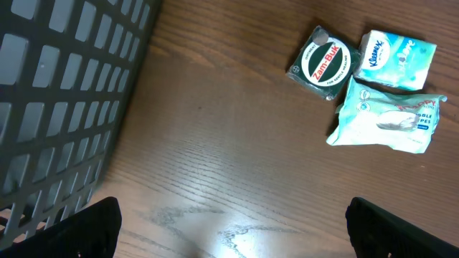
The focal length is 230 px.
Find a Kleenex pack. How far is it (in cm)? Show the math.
Pixel: (397, 56)
Edges: (361, 52), (428, 69)
Apparent size = sqrt((428 - 361)^2 + (69 - 52)^2) = 69 px
True size ≈ 7.4 cm
Depth = focal length * true size / apparent size = 230 * 7.4 / 69 = 24.7 cm
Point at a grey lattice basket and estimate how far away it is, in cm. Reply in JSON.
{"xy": [74, 40], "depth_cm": 15.4}
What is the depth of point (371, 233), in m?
0.077
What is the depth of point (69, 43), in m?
0.151
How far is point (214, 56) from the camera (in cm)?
29.7
